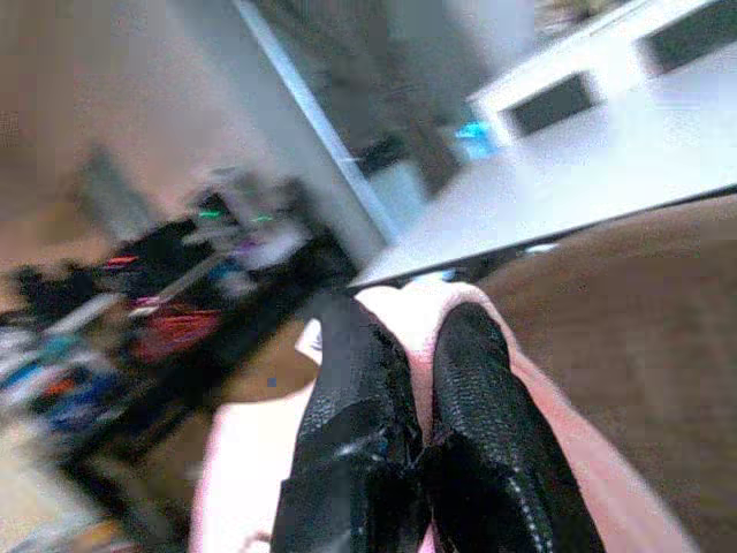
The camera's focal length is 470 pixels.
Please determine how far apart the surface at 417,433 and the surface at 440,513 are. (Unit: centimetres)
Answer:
1.1 cm.
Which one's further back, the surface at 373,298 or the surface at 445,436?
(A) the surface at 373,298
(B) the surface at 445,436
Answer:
A
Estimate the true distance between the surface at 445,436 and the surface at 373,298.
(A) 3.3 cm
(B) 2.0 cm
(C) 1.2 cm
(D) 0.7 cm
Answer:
A
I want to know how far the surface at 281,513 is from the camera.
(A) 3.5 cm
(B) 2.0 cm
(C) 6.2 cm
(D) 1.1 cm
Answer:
C
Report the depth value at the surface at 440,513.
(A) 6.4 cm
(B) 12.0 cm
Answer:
A
